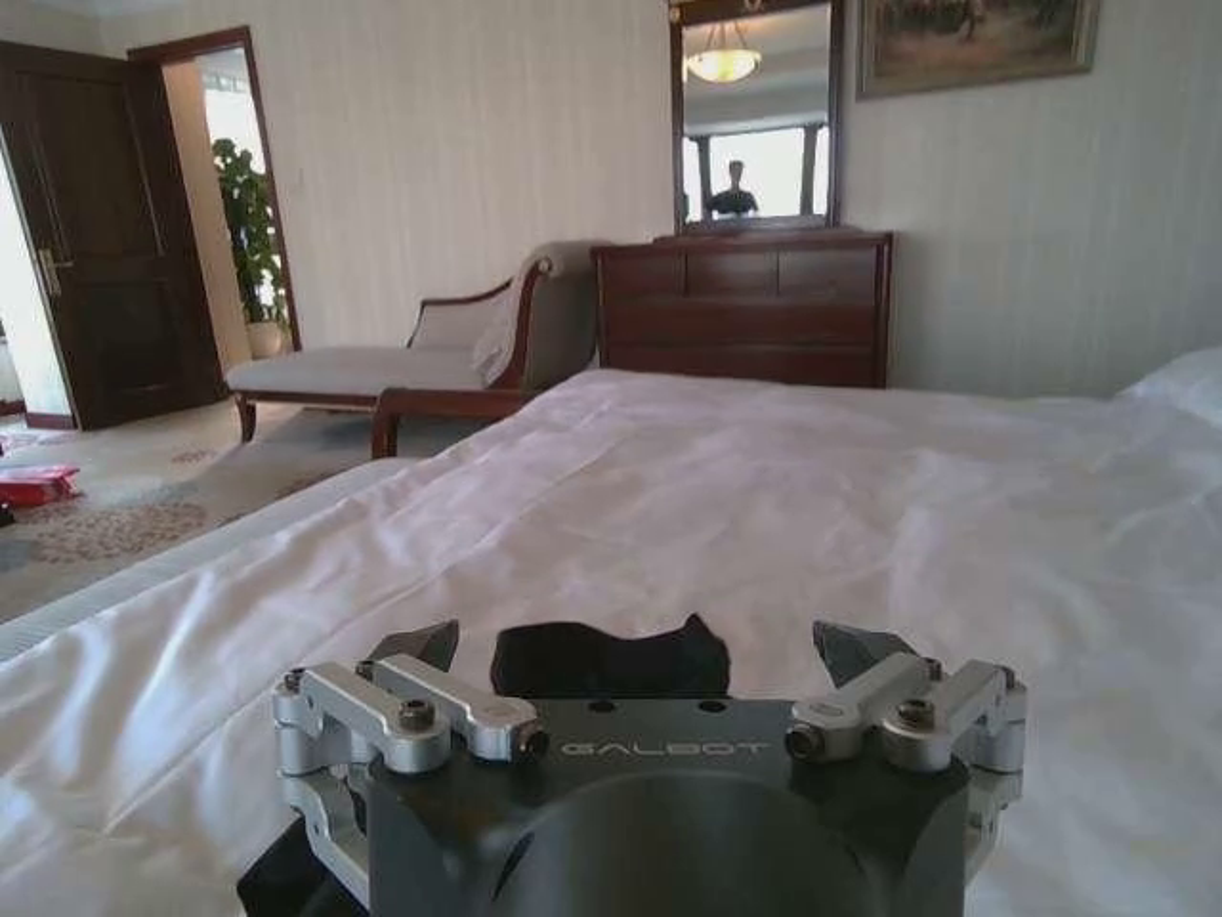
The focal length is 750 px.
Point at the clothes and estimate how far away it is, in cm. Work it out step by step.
Pixel: (573, 660)
Edges: (493, 659), (729, 655)
Apparent size = √((729 - 493)² + (659 - 655)²) = 236 px
True size ≈ 13.2 cm
Distance from the camera = focal length · true size / apparent size = 750 · 13.2 / 236 = 41.9 cm
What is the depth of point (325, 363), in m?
3.622
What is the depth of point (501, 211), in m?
3.654
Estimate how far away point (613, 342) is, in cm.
311.2
